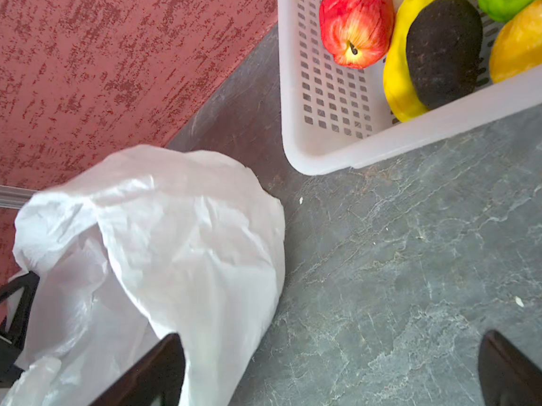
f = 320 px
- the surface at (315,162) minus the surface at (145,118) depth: -465 mm
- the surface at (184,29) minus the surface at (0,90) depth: -79 mm
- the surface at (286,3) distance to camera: 283 mm
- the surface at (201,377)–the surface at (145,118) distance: 530 mm
